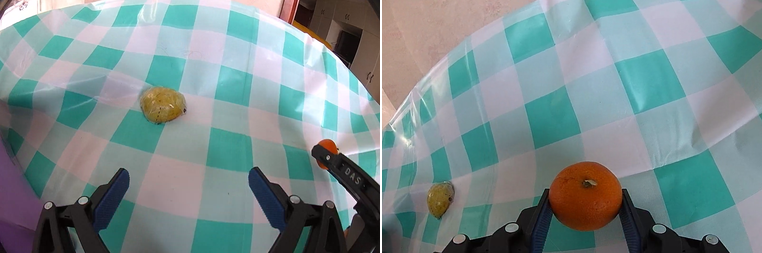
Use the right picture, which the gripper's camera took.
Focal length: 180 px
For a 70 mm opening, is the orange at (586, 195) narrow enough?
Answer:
Yes
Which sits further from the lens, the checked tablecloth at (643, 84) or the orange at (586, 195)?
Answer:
The checked tablecloth
